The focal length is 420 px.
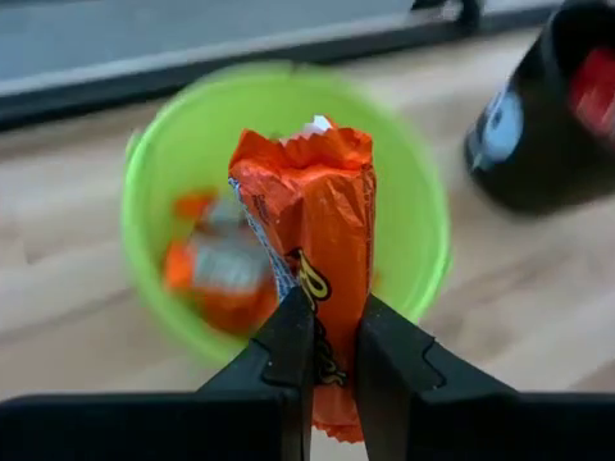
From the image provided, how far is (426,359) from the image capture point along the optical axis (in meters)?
0.069

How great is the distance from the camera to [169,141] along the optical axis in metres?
0.194

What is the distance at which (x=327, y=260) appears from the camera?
0.282 feet

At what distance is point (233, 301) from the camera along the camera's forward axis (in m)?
0.197

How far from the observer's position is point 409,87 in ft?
1.260

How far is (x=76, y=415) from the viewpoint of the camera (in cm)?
3.4

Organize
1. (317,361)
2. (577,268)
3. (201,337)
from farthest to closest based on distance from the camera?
(577,268)
(201,337)
(317,361)

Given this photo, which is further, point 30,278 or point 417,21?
point 417,21

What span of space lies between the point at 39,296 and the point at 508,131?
339 millimetres

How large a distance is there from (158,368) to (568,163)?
0.298 metres

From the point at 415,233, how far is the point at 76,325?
8.16 inches

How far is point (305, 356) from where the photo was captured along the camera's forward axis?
0.230ft

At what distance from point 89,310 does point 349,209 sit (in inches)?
8.95

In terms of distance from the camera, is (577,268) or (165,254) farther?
(577,268)

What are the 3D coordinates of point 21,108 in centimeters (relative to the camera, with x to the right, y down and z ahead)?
(-19.4, -8.3, 27.2)

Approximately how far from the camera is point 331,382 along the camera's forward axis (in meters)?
0.094

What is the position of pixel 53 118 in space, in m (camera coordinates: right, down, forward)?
(-0.180, -0.079, 0.286)
